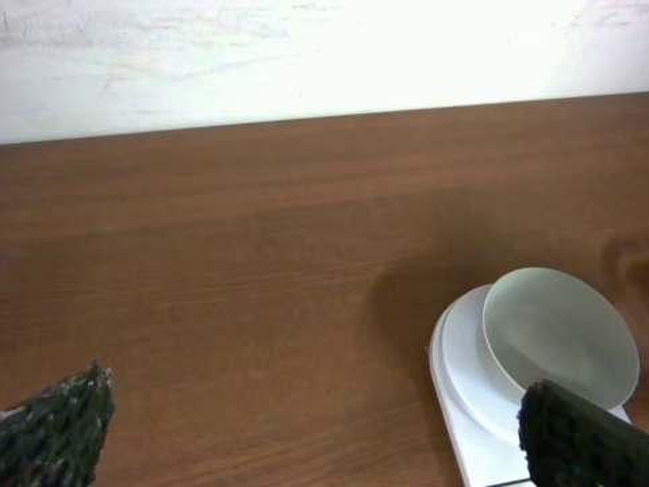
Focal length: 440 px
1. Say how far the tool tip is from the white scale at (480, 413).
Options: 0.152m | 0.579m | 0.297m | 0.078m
0.297m
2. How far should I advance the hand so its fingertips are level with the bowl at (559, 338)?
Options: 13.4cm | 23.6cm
23.6cm
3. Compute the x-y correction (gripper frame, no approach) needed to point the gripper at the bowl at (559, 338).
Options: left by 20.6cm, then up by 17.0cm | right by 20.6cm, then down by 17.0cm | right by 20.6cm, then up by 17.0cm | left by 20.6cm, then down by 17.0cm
right by 20.6cm, then down by 17.0cm
